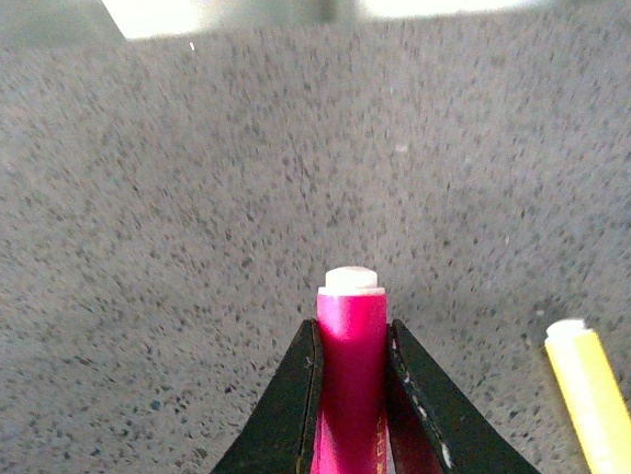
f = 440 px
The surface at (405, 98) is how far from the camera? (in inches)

7.4 inches

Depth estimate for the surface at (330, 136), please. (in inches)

7.3 inches

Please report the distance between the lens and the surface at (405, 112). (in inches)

7.3 inches

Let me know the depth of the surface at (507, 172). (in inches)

6.7 inches

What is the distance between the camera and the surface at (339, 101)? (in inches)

7.5 inches

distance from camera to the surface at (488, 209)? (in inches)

6.6 inches

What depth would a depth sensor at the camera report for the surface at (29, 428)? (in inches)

6.0 inches

